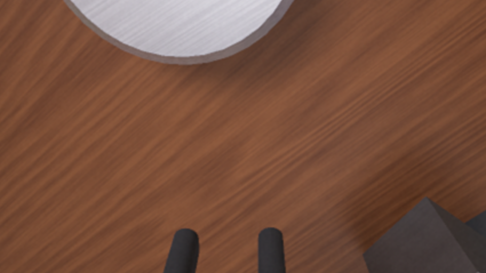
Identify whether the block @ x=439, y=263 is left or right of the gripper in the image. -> right
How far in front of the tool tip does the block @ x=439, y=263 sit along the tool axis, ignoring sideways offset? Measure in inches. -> about 1.3 in
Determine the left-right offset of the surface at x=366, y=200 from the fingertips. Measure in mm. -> right: 64 mm
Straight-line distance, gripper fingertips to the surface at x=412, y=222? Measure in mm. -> about 115 mm
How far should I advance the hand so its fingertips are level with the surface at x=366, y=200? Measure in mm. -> about 68 mm
